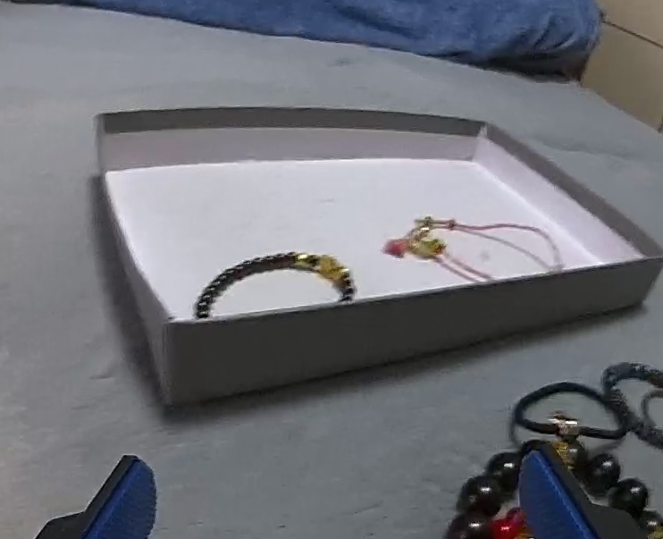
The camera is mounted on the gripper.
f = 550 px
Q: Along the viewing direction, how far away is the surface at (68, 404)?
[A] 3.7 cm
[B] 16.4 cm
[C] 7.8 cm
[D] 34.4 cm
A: [B] 16.4 cm
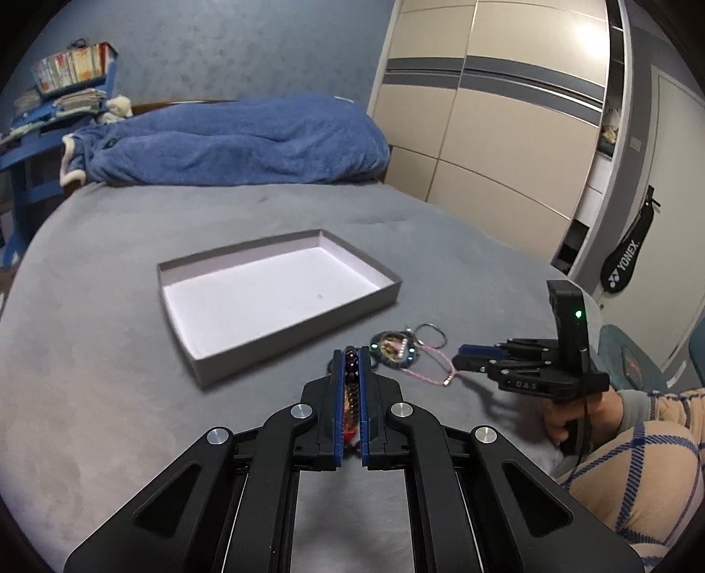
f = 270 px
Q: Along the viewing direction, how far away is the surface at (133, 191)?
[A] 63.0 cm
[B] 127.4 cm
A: [A] 63.0 cm
